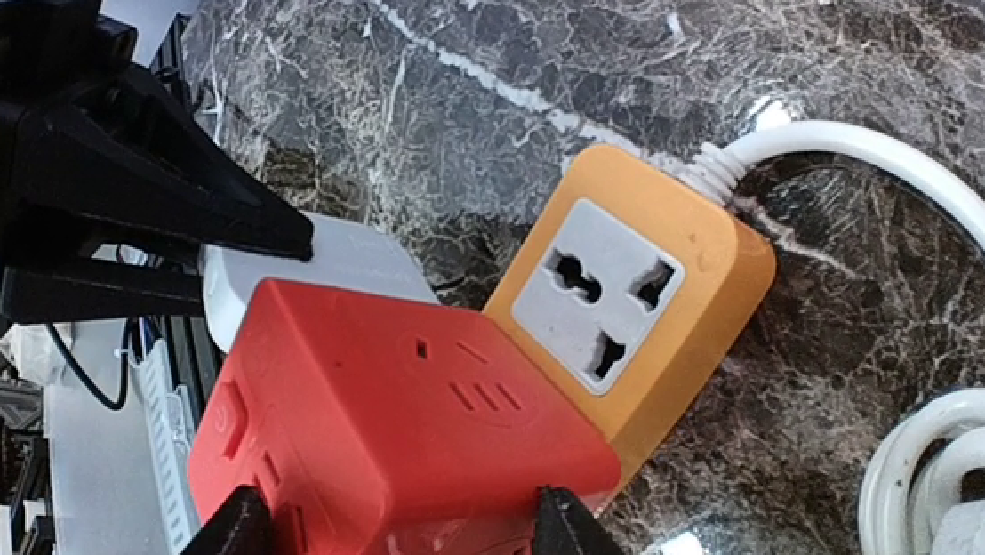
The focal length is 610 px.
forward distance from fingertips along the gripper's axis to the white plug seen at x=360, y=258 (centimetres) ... 8
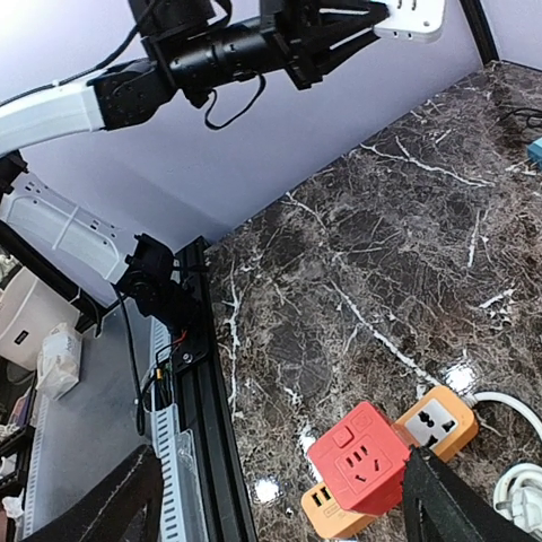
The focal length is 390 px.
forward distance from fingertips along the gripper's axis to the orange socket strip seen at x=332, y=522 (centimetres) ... 9
